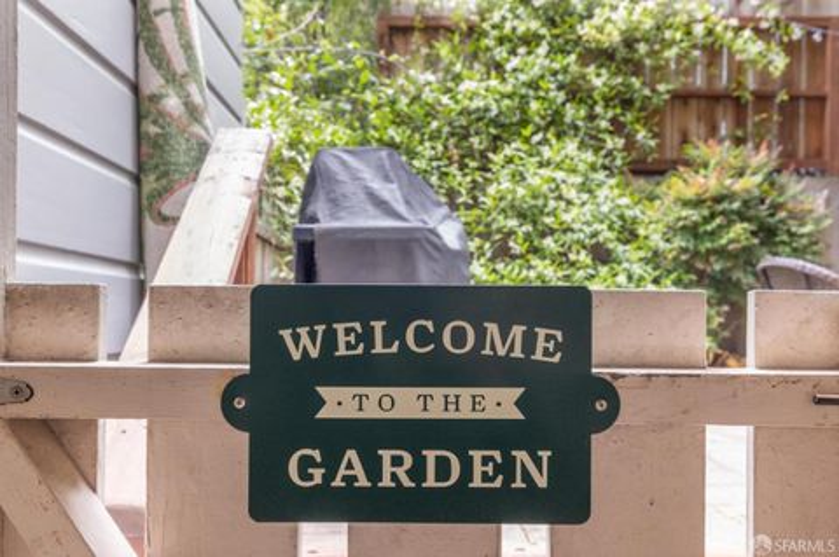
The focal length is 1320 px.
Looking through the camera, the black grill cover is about 4.68 m away.
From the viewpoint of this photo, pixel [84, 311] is 2.50 m away.
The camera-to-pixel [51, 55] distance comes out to 3.22 m.
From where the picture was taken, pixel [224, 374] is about 2.44 m away.
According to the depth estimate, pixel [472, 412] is 2.43 m from the camera.
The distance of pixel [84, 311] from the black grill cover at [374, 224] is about 2.24 m.
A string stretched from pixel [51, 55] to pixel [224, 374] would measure 1.19 m.
